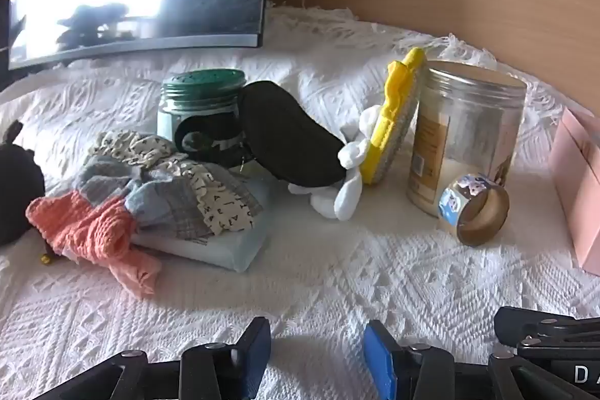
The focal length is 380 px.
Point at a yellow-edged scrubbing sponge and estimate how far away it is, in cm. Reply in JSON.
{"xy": [404, 79], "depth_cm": 21.3}
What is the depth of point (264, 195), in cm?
24.7
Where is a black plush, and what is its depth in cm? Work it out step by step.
Location: (288, 143)
Edges: (239, 95), (335, 183)
Span in pixels = √((335 − 239)² + (183 − 95)²) = 130 px
True span ≈ 8.9 cm
Distance = focal length × true span ÷ span in pixels = 380 × 8.9 ÷ 130 = 26.0 cm
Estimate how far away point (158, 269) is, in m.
0.189
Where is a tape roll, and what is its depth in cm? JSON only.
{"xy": [474, 205], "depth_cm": 21.3}
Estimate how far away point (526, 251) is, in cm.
22.5
